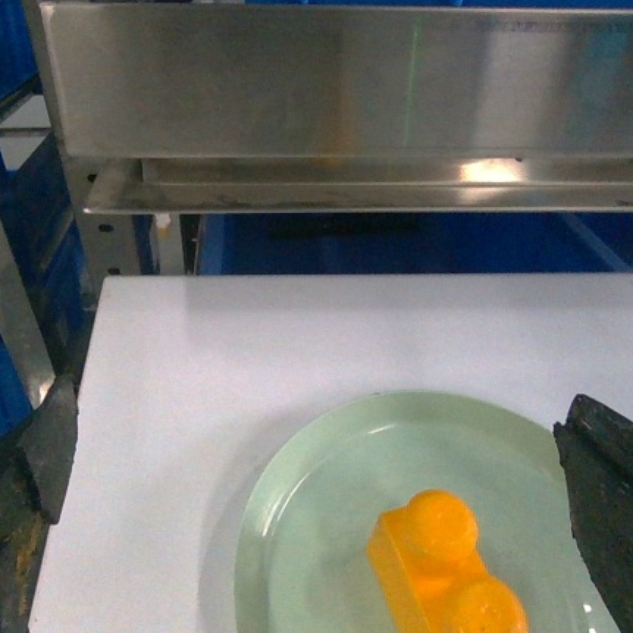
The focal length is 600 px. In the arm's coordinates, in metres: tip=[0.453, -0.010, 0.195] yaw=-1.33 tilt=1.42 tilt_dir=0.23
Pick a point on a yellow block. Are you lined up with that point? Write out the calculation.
Yellow block: at (442, 563)
Where the gripper would land if lowered straight down: below the picture
Error right in the picture ≈ 0.056 m
Error up in the picture ≈ 0.037 m
Picture right, in the arm's axes = (cos(yaw), sin(yaw)) = (cos(-1.33), sin(-1.33)) = (0.238, -0.971)
Picture up, in the arm's axes = (-sin(yaw), cos(yaw)) = (0.971, 0.238)
Move = error right × picture right + error up × picture up = 0.056 × (0.238, -0.971) + 0.037 × (0.971, 0.238) = (0.049, -0.046) m
New position = tip + move = (0.453, -0.010) + (0.049, -0.046) = (0.502, -0.056) m
Length of the move = √(0.049² + (-0.046)²) = 0.067 m
Lined up (within 0.02 m)? 0.067 ≥ 0.02, so no
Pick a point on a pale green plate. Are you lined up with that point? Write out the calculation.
Pale green plate: at (337, 472)
Where the gripper would land if lowered straight down: below the picture
Error right in the picture ≈ 0.029 m
Error up in the picture ≈ 0.103 m
Picture right, in the arm's axes = (cos(yaw), sin(yaw)) = (cos(-1.33), sin(-1.33)) = (0.238, -0.971)
Picture up, in the arm's axes = (-sin(yaw), cos(yaw)) = (0.971, 0.238)
Move = error right × picture right + error up × picture up = 0.029 × (0.238, -0.971) + 0.103 × (0.971, 0.238) = (0.107, -0.004) m
New position = tip + move = (0.453, -0.010) + (0.107, -0.004) = (0.560, -0.014) m
Length of the move = √(0.107² + (-0.004)²) = 0.107 m
Lined up (within 0.02 m)? 0.107 ≥ 0.02, so no
